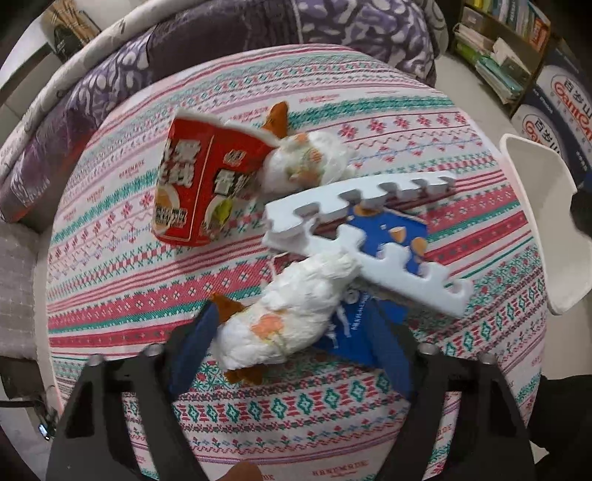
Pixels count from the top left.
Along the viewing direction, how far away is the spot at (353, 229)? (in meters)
That's 0.128 m.
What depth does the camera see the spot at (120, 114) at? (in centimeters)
Maybe 25.9 cm.
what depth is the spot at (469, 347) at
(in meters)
0.117 m or so.
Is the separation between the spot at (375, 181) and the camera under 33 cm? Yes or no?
Yes
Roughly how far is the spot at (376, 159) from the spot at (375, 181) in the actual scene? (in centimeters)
roughly 4.4 cm
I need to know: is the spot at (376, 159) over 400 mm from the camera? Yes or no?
No
